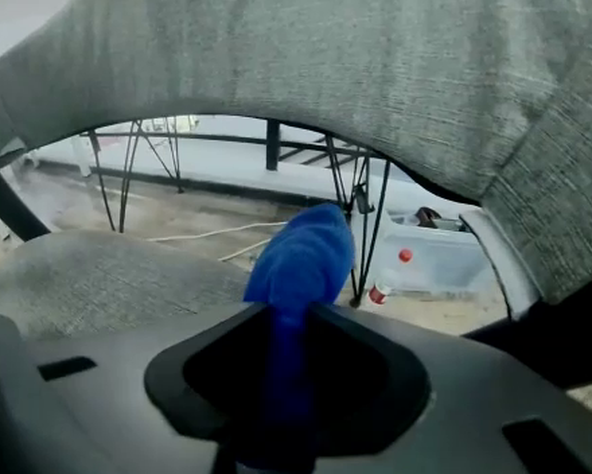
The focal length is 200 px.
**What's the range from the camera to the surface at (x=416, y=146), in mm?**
about 87 mm

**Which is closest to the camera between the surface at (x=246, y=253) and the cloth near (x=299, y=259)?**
the cloth near (x=299, y=259)

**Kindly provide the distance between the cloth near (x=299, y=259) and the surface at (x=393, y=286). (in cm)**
about 52.1 cm

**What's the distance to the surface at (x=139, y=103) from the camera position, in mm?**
about 149 mm

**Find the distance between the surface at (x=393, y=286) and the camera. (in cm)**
about 54.4 cm

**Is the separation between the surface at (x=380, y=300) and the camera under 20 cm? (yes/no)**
no

